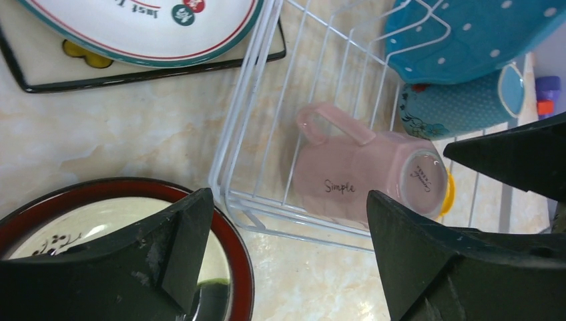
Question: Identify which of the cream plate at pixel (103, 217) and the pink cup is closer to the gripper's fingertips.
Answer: The pink cup

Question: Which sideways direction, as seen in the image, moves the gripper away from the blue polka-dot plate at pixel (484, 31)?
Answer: Left

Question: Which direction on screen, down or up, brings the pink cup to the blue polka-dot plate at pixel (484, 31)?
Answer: Up

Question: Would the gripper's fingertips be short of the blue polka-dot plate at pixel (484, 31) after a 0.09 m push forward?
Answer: Yep

